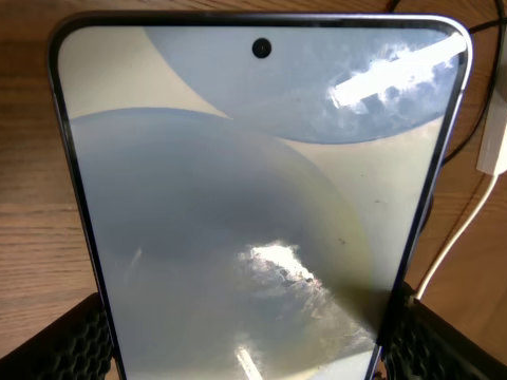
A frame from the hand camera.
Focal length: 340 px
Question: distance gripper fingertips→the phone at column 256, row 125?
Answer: 0.055m

